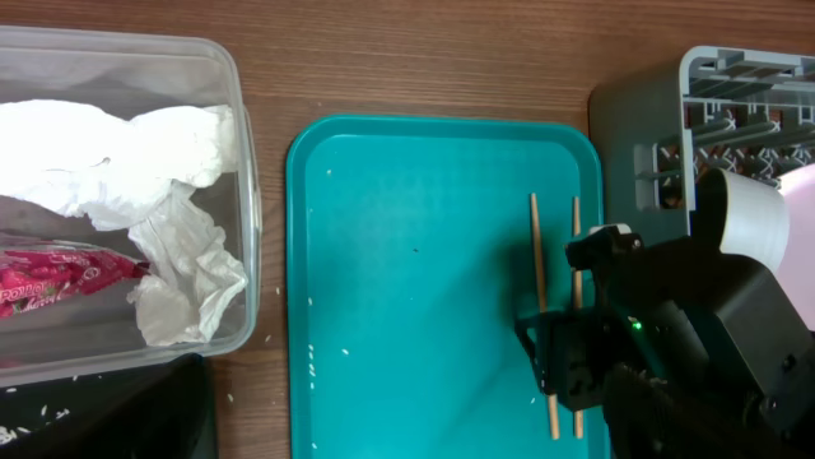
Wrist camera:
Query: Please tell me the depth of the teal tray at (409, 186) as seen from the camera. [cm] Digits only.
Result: 37.9
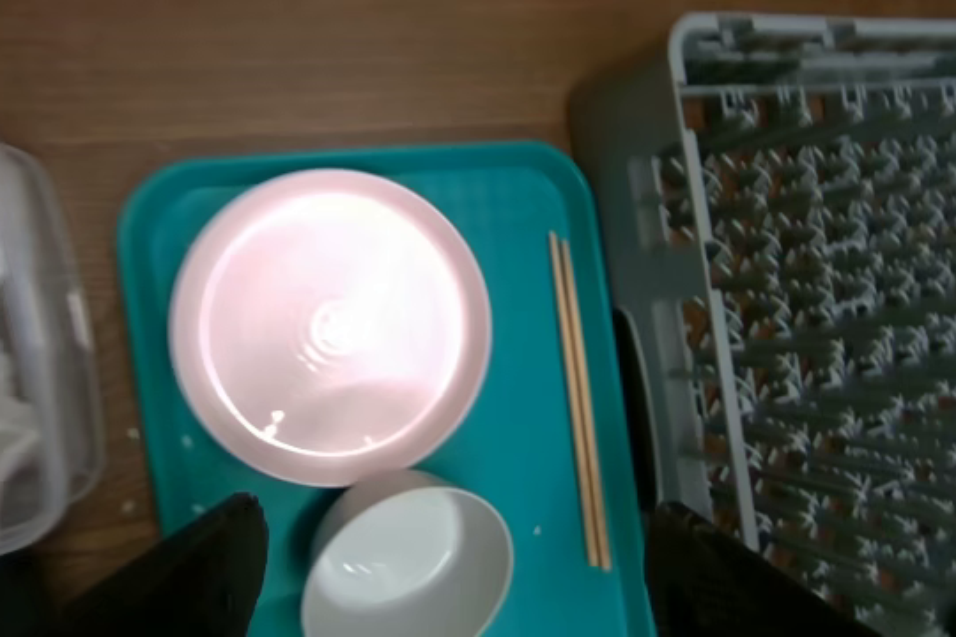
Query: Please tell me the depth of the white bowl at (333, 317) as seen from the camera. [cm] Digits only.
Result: 35.7
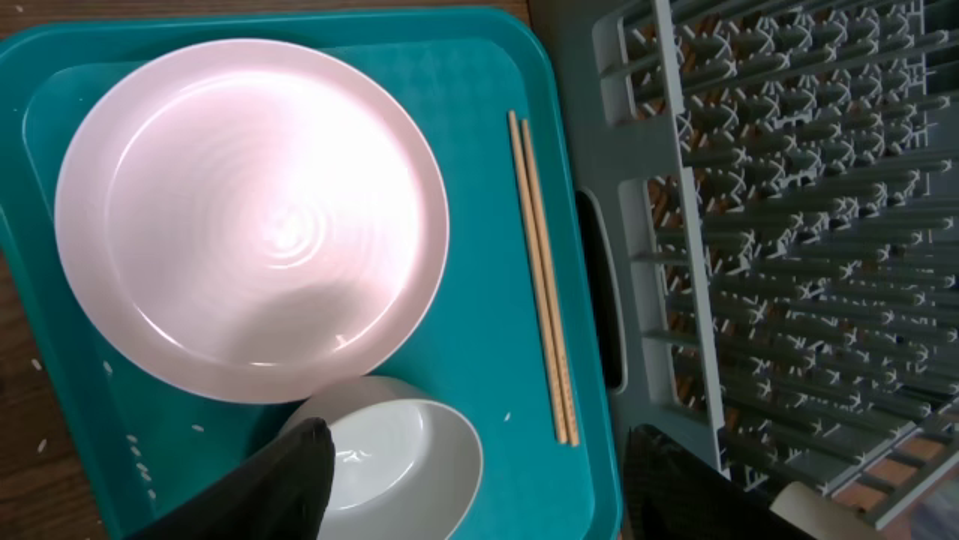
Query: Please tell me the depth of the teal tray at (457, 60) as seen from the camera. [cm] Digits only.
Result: 31.1
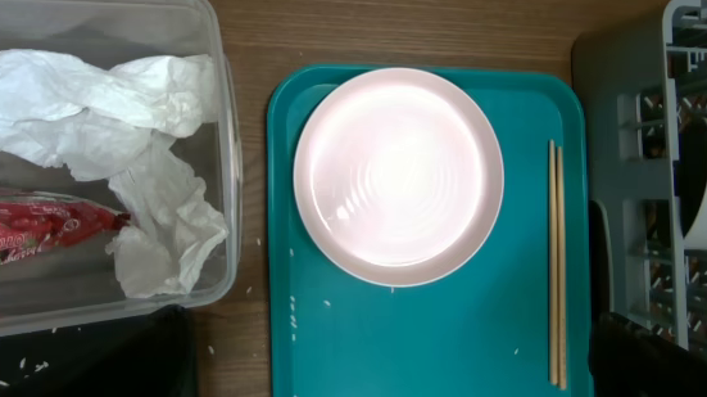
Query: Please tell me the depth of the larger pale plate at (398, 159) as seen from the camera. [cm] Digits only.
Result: 37.6
